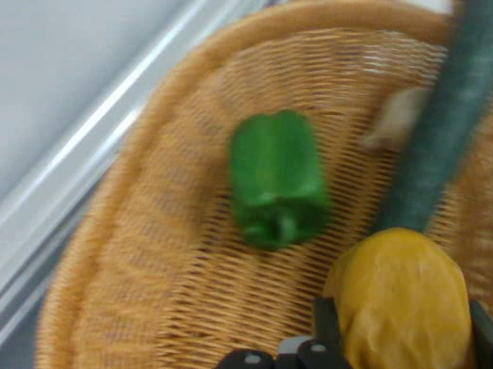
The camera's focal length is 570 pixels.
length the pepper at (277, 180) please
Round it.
3 inches

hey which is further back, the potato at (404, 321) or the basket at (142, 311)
The basket

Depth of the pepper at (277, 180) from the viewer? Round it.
14 inches

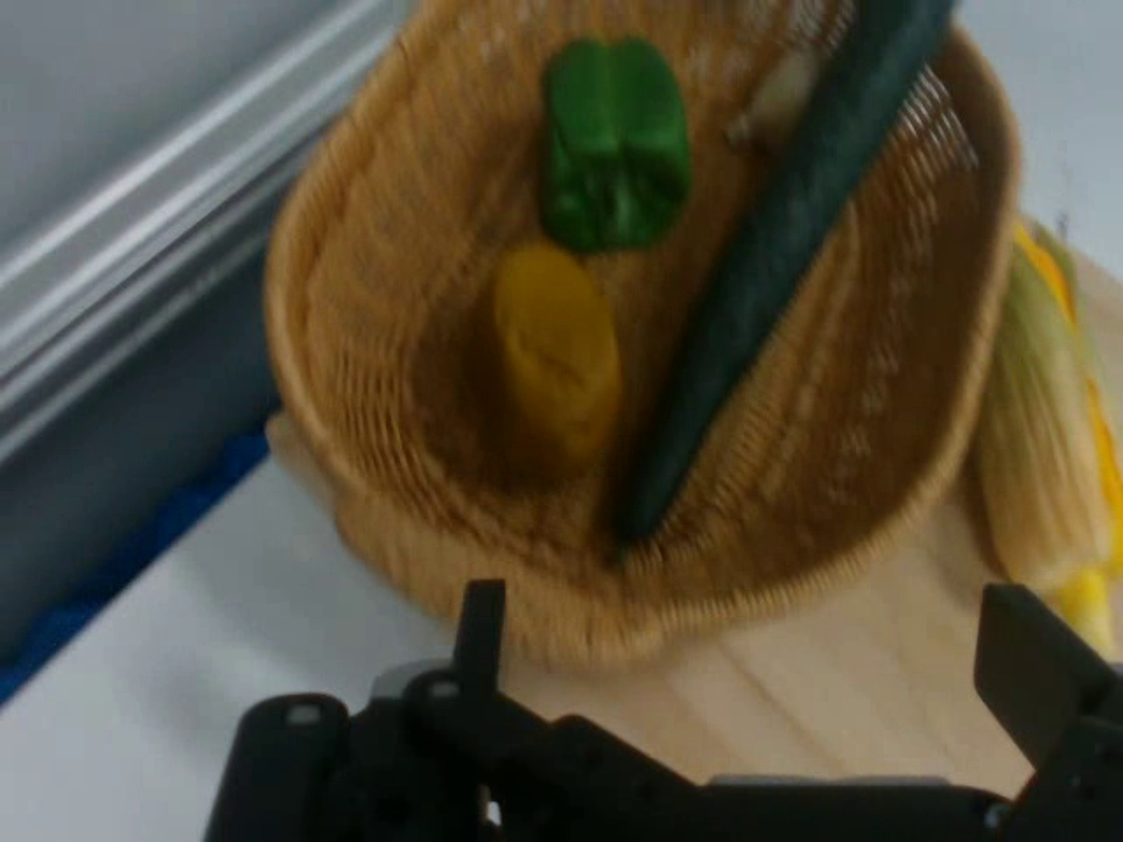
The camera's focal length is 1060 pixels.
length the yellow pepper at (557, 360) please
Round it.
4 inches

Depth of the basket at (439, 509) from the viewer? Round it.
16 inches

